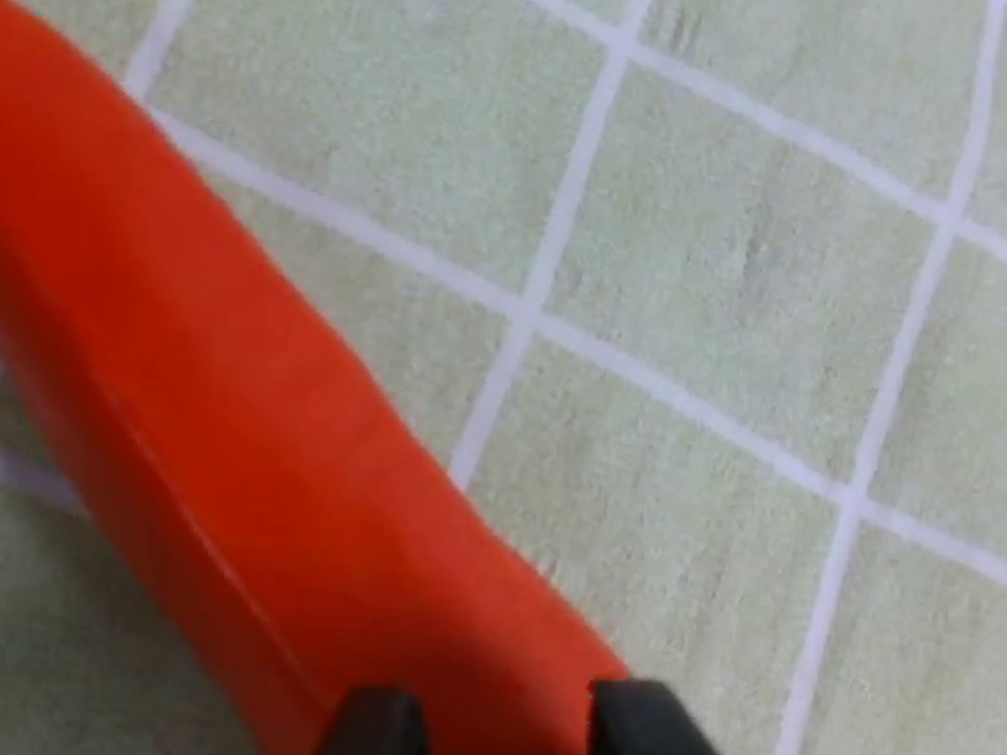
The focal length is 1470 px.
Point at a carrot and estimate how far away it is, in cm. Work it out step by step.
Position in the image: (313, 550)
Opposite edges: (91, 508), (315, 313)
Apparent size = sqrt((315 - 91)^2 + (508 - 313)^2) = 297 px
Physical size: about 2.6 cm
Distance = focal length * physical size / apparent size = 1470 * 2.6 / 297 = 12.9 cm
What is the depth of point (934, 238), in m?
0.19
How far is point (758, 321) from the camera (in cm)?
17.4
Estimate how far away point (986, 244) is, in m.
0.19
